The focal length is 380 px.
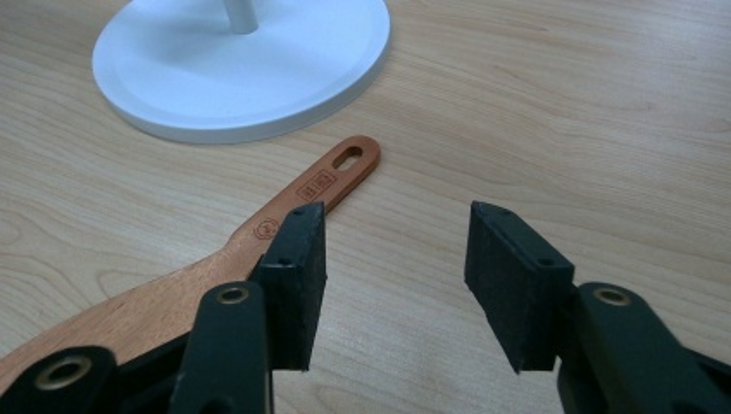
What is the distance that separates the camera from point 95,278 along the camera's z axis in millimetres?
174

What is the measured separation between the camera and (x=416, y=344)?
154mm

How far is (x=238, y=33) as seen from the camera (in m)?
0.26

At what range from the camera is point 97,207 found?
197 millimetres

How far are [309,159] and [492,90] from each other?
12.5 cm

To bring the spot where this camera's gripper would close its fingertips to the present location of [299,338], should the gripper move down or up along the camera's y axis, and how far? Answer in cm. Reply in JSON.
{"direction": "down", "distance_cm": 2.1}

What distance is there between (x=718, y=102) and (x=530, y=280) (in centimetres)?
25.3

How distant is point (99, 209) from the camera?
0.643 ft

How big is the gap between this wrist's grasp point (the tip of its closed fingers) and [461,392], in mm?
77

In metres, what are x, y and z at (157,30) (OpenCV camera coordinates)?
(-0.150, -0.128, 0.270)

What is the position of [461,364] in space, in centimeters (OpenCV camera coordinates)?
(3.9, 6.3, 14.9)

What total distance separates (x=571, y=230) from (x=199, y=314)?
175 millimetres

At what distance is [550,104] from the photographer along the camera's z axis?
0.757ft

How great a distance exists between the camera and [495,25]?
279 millimetres

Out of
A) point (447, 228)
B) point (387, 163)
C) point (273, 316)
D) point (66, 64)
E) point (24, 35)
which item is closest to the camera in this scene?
point (273, 316)

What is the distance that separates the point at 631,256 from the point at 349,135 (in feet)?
0.51

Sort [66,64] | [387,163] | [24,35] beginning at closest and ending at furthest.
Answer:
[387,163], [66,64], [24,35]

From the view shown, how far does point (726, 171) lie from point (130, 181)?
32.2 cm

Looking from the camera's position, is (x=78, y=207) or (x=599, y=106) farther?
(x=599, y=106)

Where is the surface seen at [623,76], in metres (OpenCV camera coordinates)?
(0.169, -0.085, 0.243)

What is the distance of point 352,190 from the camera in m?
0.20

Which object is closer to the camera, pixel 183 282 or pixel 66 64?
pixel 183 282

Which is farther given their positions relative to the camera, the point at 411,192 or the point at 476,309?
the point at 411,192

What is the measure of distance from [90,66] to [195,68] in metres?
0.09

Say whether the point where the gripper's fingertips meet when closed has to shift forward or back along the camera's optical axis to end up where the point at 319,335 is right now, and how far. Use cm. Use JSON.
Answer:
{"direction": "forward", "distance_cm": 4.5}

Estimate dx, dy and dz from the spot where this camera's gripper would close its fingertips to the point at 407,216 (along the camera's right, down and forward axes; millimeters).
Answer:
(13, -2, 76)

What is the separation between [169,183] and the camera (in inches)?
8.04
